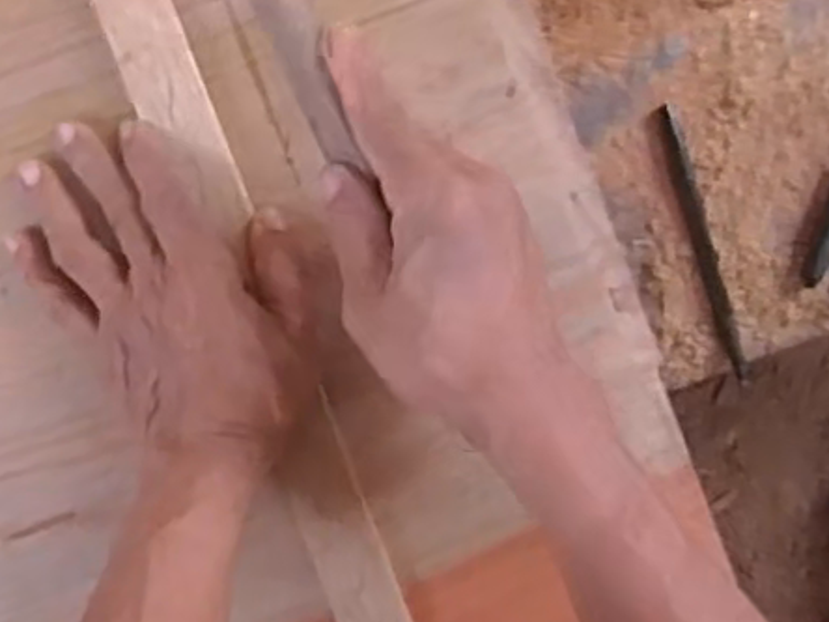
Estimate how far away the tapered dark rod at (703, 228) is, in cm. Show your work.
Opposite edges: (661, 106), (741, 378)
Actual size ≈ 14.9 cm
Size in the image = √((741 - 661)² + (378 - 106)²) = 284 px
Focal length ≈ 1140 px
Depth = focal length × actual size / size in the image = 1140 × 14.9 / 284 = 59.8 cm
